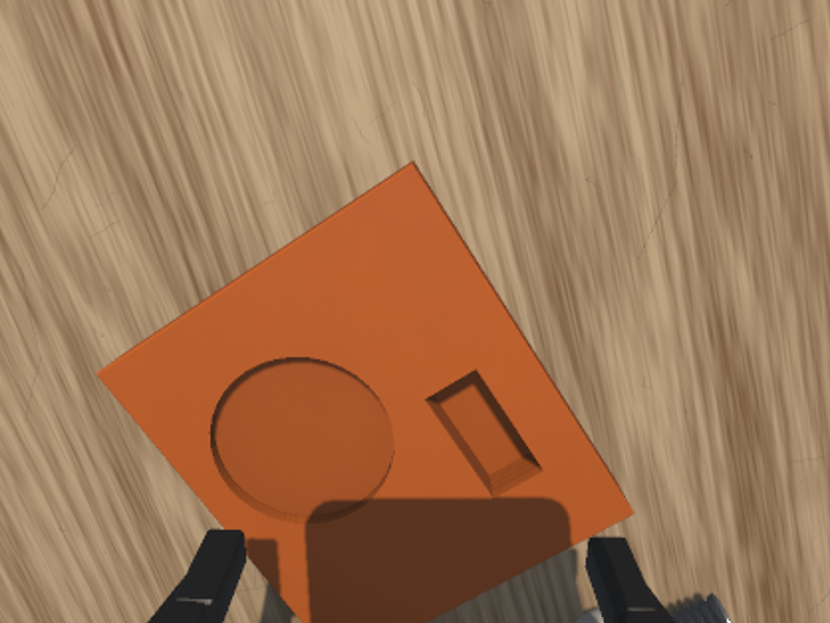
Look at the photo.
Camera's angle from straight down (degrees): 16
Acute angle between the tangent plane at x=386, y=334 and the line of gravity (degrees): 90
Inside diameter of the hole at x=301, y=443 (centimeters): 4
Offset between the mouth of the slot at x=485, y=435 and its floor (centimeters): 1
